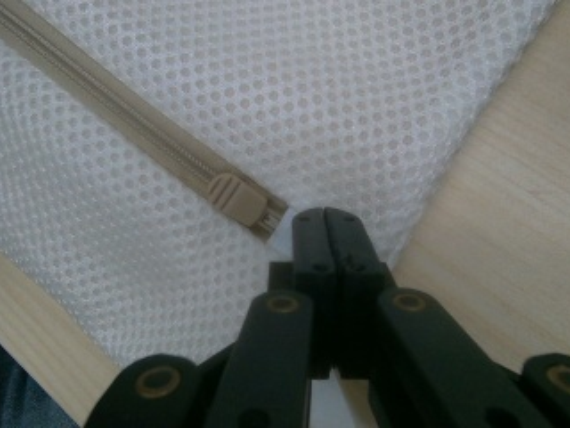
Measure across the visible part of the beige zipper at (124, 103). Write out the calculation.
Physical span ~ 1.2 cm
Endpoints: (110, 122), (133, 93)
Apparent span = sqrt((133 - 110)**2 + (122 - 93)**2) = 37 px
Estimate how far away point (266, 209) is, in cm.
9.9
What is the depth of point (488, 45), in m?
0.11
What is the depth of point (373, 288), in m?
0.07
